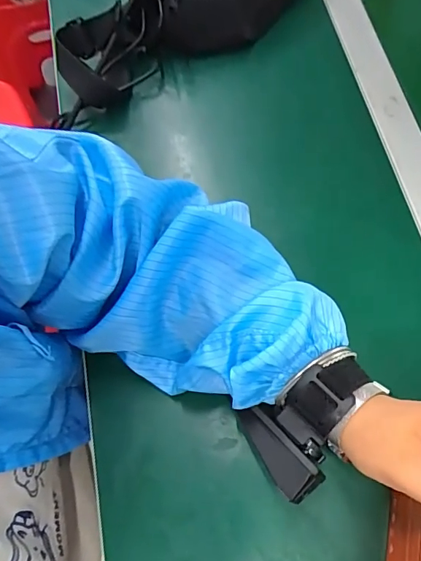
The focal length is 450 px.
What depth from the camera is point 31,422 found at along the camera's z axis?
284mm

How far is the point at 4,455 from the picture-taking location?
10.59 inches

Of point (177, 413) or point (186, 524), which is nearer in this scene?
point (186, 524)

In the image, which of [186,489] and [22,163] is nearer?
[22,163]

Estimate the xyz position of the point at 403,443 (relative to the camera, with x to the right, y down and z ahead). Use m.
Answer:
(0.099, 0.085, 0.211)

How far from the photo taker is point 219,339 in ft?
0.934

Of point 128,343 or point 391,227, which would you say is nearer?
point 128,343

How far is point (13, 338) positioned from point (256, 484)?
0.183m

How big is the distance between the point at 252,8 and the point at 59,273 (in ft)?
1.295

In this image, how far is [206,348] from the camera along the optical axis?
11.40 inches

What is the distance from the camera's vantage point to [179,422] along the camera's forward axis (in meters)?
0.331

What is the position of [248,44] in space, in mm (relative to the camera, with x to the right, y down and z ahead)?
(46, -248, 523)

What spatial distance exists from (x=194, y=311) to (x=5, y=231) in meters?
0.115

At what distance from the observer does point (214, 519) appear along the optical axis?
300 millimetres

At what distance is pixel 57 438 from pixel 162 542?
10.2cm

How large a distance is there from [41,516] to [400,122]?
0.464m

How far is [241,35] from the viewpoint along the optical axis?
524 millimetres

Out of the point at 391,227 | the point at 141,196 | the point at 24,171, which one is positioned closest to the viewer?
the point at 24,171

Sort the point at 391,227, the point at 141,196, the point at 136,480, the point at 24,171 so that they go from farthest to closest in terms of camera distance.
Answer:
1. the point at 391,227
2. the point at 136,480
3. the point at 141,196
4. the point at 24,171

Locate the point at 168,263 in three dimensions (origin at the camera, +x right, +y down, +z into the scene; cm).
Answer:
(-2.4, -0.7, 29.1)

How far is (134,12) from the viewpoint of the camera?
52.7 cm

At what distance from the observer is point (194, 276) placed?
0.983 ft

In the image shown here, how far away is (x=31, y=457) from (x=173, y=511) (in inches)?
3.96
